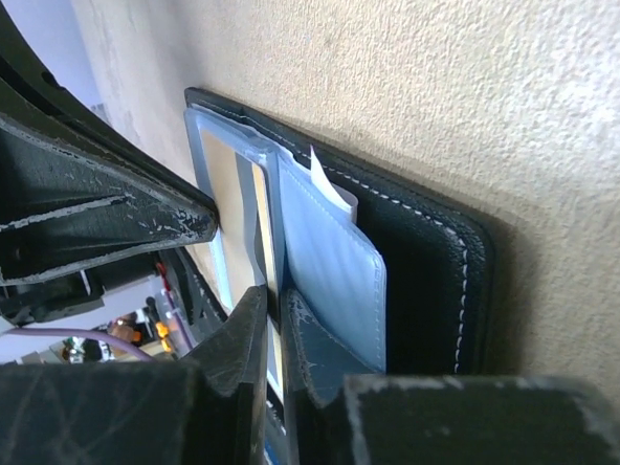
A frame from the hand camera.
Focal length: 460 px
lateral offset of the card holder at (425, 234) from the gripper fingers (mm)? Roughly is fine. Write numbers in words.
Answer:
twenty-seven millimetres right
